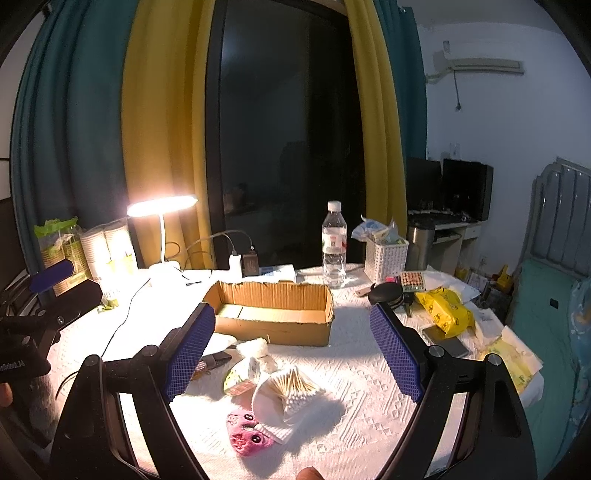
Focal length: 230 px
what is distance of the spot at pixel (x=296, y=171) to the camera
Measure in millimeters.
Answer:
~1056 millimeters
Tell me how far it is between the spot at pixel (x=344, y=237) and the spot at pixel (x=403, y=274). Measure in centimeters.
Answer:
~19.0 centimeters
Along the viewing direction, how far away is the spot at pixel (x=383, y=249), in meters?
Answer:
~0.558 meters
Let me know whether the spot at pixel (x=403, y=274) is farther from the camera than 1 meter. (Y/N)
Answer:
N
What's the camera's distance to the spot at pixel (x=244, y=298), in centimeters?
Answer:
~51.3 centimeters
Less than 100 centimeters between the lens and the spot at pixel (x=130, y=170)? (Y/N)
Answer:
Y
